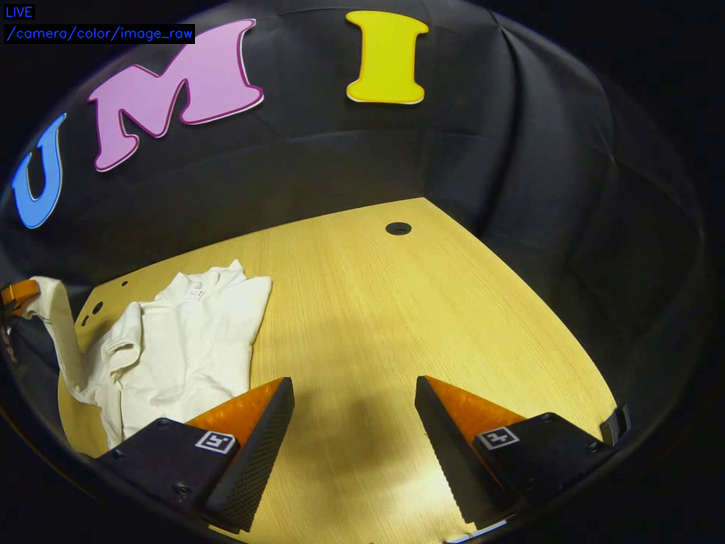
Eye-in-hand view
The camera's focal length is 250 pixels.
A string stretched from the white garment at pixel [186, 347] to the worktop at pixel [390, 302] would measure 315 mm.
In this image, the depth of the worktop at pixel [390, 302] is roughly 346 mm.
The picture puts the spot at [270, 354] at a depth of 287 mm.
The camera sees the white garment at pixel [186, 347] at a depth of 270 mm.
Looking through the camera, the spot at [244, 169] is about 404 mm away.
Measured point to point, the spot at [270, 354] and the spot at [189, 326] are 160 mm apart.
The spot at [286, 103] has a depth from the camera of 325 mm.
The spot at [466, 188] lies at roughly 582 mm from the camera.
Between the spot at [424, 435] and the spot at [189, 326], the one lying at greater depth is the spot at [189, 326].
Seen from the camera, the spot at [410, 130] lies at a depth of 451 mm.
